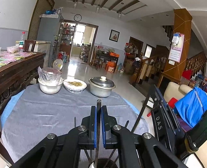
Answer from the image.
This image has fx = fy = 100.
Please verify whether the lens is less than 5 feet from the pot at 101,88. Answer: Yep
Depth-wise, which is further back, the point at 113,14 or the worktop at 49,114? Answer: point at 113,14
Calculate the distance from the pot at 101,88 to the worktop at 49,114. (Unit: feet) Just the number. Answer: 1.3
How much further from the lens than the point at 174,46 is the point at 118,8? (Unit: feet) Just the number. Answer: 4.3
Between the point at 135,3 and the point at 100,40, which is nearer the lens? Answer: point at 135,3
The point at 175,100 further away than the point at 151,22? Answer: Nope
